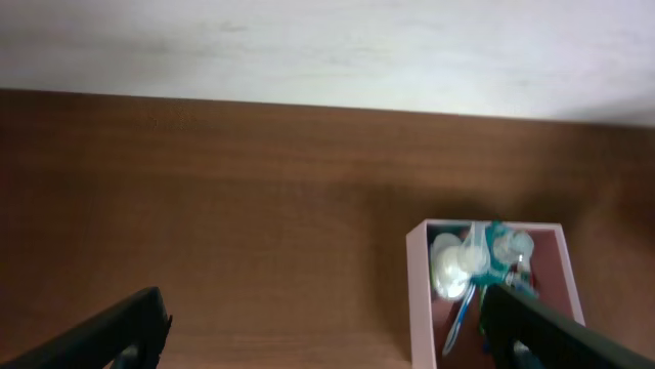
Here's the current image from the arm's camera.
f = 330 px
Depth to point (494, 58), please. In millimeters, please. From the viewpoint of this photo, point (494, 58) is 493 mm away.
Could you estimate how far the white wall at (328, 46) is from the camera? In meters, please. From where the picture was taken, the white wall at (328, 46) is about 0.483 m away.
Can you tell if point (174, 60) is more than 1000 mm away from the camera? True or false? False.
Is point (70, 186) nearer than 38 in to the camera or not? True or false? True.
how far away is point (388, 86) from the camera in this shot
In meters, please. The estimated depth of point (388, 86) from the camera is 0.564 m.
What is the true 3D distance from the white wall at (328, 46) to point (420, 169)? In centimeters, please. The segment joining the white wall at (328, 46) and point (420, 169) has a length of 25.6 cm.
